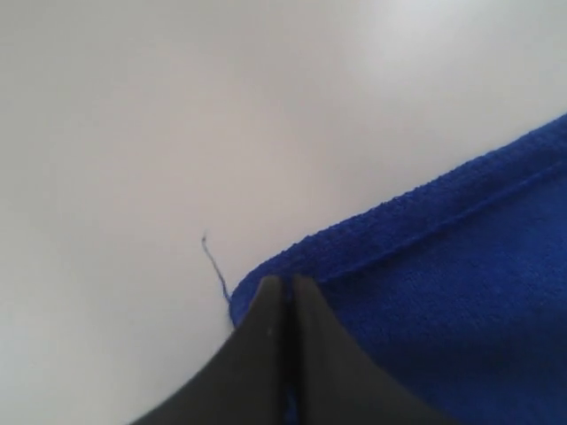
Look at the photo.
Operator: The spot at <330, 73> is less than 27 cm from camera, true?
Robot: yes
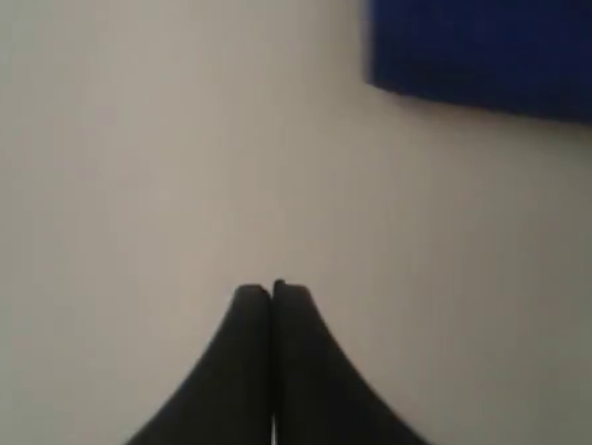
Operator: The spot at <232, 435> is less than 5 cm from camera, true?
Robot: no
